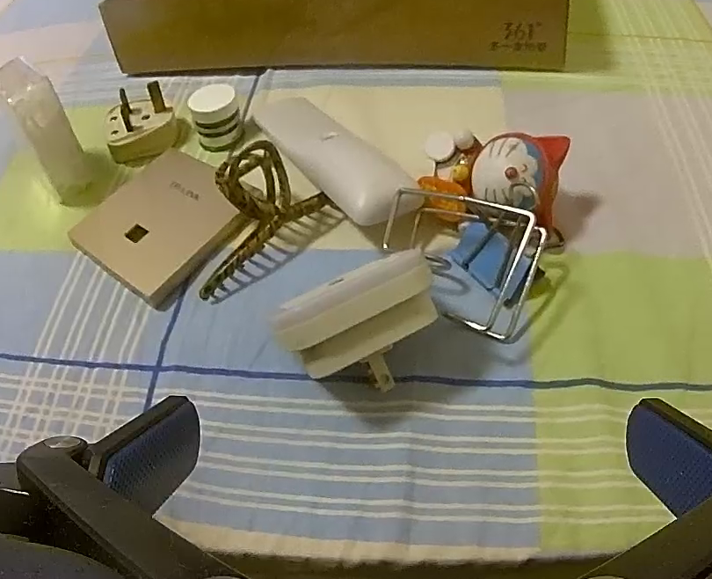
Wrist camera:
What distance is there between the spot at pixel (279, 378) and the spot at pixel (39, 62), in centimeters? Just the number.

41.1

What distance is there between the spot at pixel (174, 291) and the spot at pixel (613, 346), in centimeters? Just the number.

21.5

What distance is there between the spot at pixel (686, 328) and the spot at pixel (556, 90), in centimeters? Just the number.

19.2

depth from camera for the spot at pixel (613, 346)
I need it in centimeters. Just the number.

27.3

